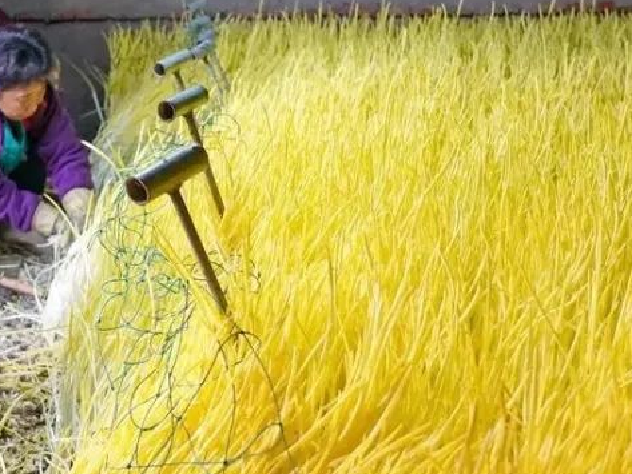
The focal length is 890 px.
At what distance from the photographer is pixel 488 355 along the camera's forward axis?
1.41 metres

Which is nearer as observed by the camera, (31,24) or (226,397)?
(226,397)

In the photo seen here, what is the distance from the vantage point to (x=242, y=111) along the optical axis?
283 centimetres

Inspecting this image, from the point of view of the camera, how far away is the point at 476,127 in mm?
2587

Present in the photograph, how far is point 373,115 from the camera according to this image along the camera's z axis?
8.58 ft

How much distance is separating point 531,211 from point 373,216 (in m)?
0.33

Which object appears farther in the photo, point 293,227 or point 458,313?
point 293,227

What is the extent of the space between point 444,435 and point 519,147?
4.18 ft

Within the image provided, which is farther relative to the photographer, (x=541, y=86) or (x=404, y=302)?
(x=541, y=86)

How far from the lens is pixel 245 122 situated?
2660mm

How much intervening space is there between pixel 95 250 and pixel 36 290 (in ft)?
1.31

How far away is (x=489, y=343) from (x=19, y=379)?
4.30 ft

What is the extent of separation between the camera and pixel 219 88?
3.14 meters

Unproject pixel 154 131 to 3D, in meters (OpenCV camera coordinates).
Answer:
(-0.51, -0.33, 2.74)

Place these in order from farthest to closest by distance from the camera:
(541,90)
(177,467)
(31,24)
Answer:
(31,24) → (541,90) → (177,467)

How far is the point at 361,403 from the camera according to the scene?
1.29 metres

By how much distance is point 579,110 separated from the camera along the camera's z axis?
2.78 m

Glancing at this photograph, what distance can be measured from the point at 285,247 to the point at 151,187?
1.95 ft

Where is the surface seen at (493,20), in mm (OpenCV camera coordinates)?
(876, -1089, 4553)

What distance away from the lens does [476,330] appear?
1514 mm

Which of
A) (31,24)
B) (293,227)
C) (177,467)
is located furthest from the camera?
(31,24)

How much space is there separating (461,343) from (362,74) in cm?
186

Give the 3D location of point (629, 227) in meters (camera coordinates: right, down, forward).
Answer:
(0.59, -0.02, 1.82)
